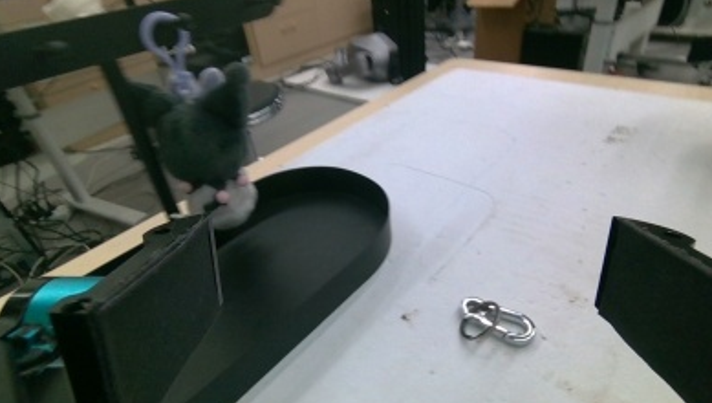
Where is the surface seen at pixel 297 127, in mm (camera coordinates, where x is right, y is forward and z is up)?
(-315, 2166, 400)

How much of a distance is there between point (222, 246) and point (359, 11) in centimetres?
338.4

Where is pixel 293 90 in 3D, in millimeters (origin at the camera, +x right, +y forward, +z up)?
(-408, 2643, 728)

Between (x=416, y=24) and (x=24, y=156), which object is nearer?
(x=416, y=24)

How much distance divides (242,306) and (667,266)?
27.3 cm

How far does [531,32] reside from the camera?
6.711 ft

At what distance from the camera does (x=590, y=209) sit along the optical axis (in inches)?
13.32

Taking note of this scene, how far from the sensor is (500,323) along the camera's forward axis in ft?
0.830

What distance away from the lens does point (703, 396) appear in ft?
0.213

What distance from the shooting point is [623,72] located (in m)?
2.217

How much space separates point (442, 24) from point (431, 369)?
3657 millimetres

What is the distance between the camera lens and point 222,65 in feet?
8.935

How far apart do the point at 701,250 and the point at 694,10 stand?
3.519 m

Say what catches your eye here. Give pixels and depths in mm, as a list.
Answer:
- clip (496,321): 250 mm

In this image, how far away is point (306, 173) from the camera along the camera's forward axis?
0.394 m

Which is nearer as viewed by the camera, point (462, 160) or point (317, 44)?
point (462, 160)

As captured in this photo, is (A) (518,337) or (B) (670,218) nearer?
(A) (518,337)

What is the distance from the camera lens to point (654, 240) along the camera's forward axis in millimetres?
74
